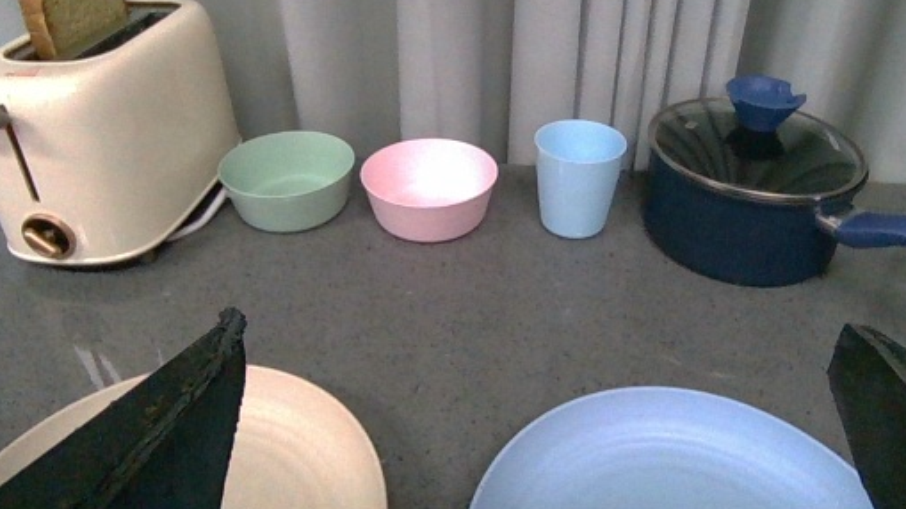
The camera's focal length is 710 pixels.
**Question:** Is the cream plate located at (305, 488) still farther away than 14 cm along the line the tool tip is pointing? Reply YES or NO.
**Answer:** YES

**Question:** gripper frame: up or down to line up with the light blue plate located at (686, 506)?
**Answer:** down

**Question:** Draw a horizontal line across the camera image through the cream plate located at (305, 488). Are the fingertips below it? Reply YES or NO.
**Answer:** NO

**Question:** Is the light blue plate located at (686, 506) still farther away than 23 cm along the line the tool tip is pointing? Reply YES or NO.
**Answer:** NO

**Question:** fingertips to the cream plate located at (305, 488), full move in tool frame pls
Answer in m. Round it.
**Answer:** left by 0.10, then down by 0.27, then forward by 0.17

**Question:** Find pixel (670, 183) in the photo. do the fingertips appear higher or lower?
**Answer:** lower

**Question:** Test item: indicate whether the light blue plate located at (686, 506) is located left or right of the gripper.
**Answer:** right

